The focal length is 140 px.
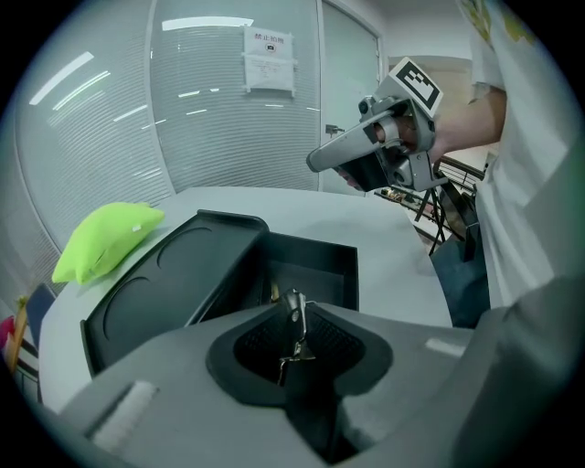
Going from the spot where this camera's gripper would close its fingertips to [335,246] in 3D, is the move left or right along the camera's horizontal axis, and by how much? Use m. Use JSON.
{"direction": "right", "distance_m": 0.041}

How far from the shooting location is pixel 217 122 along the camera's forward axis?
566 mm

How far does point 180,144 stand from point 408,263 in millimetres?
1010

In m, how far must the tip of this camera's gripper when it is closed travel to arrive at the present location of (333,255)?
0.077

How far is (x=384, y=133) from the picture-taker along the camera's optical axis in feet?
0.370

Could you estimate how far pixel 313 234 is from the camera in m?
0.270

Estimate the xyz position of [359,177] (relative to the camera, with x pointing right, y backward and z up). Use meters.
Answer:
(0.092, -0.172, 0.080)

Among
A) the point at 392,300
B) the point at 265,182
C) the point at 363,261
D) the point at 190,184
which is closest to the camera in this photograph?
the point at 392,300

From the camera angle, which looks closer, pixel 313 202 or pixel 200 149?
pixel 313 202

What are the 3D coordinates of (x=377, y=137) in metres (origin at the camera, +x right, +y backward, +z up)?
(0.087, -0.112, 0.102)

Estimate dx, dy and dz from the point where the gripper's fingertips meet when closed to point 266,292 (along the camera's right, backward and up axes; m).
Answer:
(-0.044, -0.062, -0.023)

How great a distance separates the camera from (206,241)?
158 mm

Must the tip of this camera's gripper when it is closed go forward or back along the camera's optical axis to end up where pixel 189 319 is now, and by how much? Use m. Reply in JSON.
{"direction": "back", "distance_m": 0.028}

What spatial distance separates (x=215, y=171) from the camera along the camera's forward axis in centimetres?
70.9

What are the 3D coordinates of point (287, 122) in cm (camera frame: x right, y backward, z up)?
(-4.1, -76.4, 75.6)

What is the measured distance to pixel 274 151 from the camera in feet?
2.744

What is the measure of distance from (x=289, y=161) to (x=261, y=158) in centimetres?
21.2

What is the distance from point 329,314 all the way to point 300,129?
110.4 centimetres

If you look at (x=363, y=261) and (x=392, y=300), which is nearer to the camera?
(x=392, y=300)

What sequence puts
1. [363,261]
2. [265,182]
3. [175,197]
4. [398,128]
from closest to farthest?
[398,128] → [363,261] → [175,197] → [265,182]

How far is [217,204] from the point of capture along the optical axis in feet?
1.358

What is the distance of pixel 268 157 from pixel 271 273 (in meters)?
0.874

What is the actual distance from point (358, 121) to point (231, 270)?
5.281ft

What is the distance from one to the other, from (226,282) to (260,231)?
0.073m

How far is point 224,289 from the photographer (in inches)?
4.54

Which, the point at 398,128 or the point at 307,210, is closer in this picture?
the point at 398,128

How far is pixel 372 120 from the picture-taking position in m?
0.104
